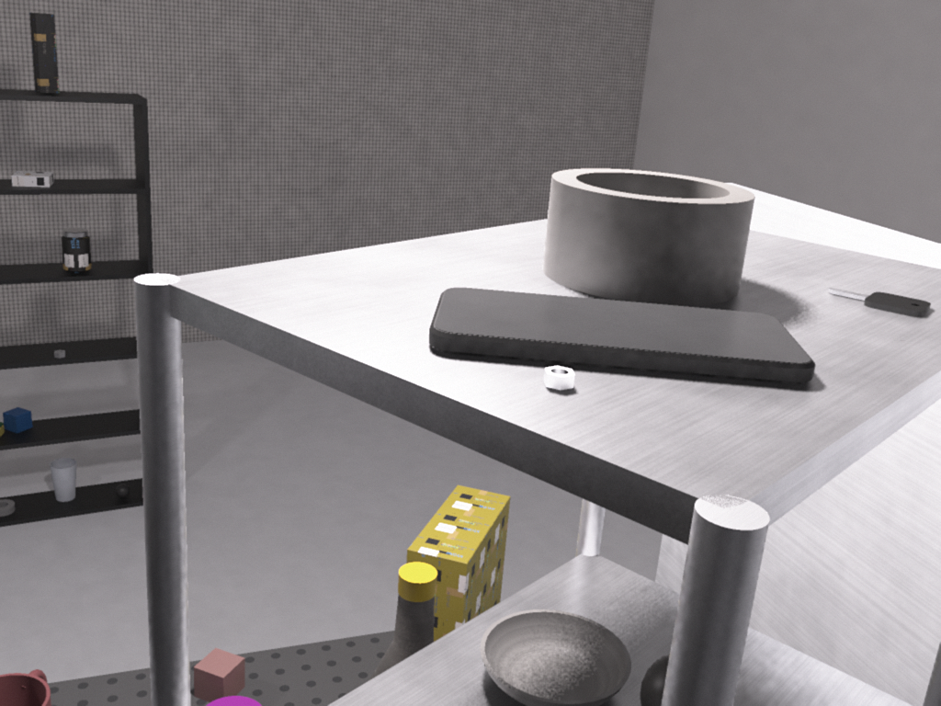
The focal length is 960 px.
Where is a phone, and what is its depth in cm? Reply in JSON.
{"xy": [617, 335], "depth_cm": 36.5}
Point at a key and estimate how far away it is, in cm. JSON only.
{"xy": [889, 302], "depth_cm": 46.9}
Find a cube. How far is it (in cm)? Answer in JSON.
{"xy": [219, 676], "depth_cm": 101.3}
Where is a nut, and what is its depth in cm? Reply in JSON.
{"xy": [559, 378], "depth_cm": 32.7}
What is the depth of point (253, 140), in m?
4.008
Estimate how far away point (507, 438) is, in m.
0.301
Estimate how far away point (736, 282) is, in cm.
46.5
